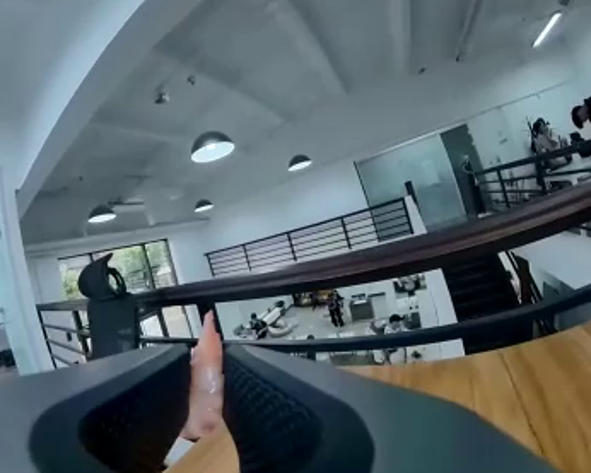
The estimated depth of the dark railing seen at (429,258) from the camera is 57 cm.
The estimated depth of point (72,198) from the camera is 396 cm.
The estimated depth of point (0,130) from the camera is 129 cm.
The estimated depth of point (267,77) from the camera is 384 cm.
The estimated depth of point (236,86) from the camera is 372 cm.
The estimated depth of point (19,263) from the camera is 141 cm.
